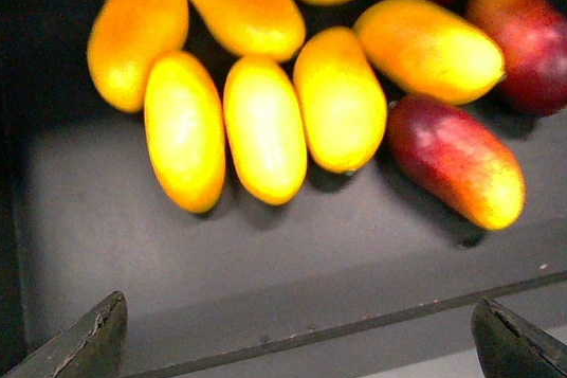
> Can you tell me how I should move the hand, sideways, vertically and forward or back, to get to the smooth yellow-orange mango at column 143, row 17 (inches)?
left 4.1 inches / up 1.6 inches / forward 11.1 inches
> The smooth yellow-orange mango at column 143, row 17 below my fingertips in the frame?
no
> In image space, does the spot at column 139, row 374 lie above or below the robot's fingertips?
below
